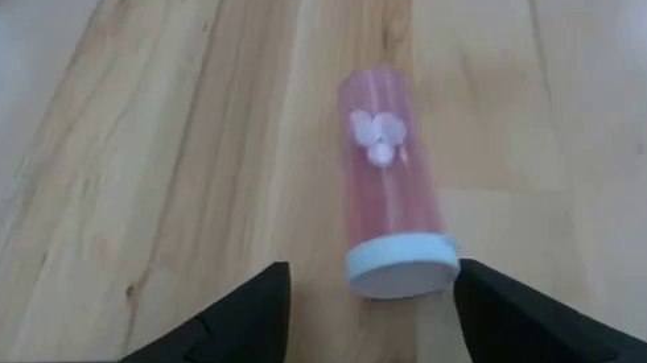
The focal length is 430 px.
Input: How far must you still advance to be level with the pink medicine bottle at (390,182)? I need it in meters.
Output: 0.021m.
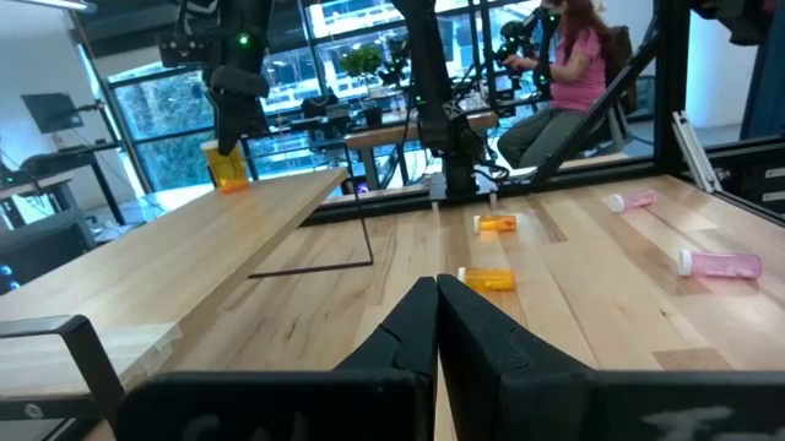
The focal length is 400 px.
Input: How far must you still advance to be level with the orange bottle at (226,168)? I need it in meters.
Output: 0.387m.
